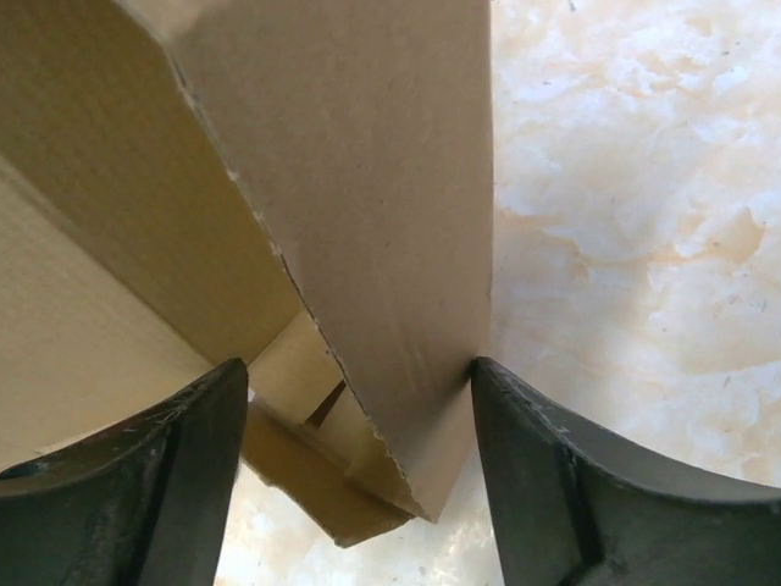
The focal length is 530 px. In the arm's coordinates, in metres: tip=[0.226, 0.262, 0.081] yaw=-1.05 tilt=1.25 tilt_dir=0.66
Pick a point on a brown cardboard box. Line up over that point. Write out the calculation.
Brown cardboard box: pixel (70, 265)
Where the gripper would land: (428, 403)
Offset right in the image ≈ -0.063 m
Offset up in the image ≈ 0.022 m
Image right, in the arm's axes = (cos(yaw), sin(yaw)) = (cos(-1.05), sin(-1.05)) = (0.498, -0.867)
Image up, in the arm's axes = (-sin(yaw), cos(yaw)) = (0.867, 0.498)
Move = offset right × image right + offset up × image up = -0.063 × (0.498, -0.867) + 0.022 × (0.867, 0.498) = (-0.012, 0.066) m
Target = tip + move = (0.226, 0.262) + (-0.012, 0.066) = (0.214, 0.328) m
Distance to move = √((-0.012)² + 0.066²) = 0.067 m
Lined up before the move (within 0.02 m)? 0.067 ≥ 0.02, so no
